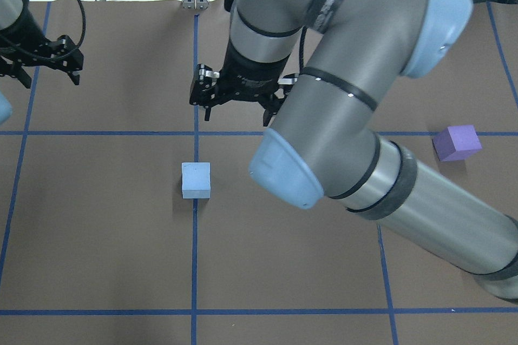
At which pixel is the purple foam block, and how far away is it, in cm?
(454, 142), 83.3 cm
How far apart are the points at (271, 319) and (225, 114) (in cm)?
47.4
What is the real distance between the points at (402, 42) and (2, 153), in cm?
84.4
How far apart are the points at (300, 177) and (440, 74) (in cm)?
86.8
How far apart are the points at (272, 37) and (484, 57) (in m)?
0.913
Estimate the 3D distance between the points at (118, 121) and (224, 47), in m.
0.338
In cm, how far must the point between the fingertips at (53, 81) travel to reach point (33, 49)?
12.4
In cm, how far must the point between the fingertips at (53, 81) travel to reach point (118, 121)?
22.9
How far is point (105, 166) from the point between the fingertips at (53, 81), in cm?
23.5
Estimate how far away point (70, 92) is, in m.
0.937
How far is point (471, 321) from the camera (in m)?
0.758
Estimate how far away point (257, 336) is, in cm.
74.2
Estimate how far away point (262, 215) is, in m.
0.828
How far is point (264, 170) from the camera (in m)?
0.338
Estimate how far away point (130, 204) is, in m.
0.832
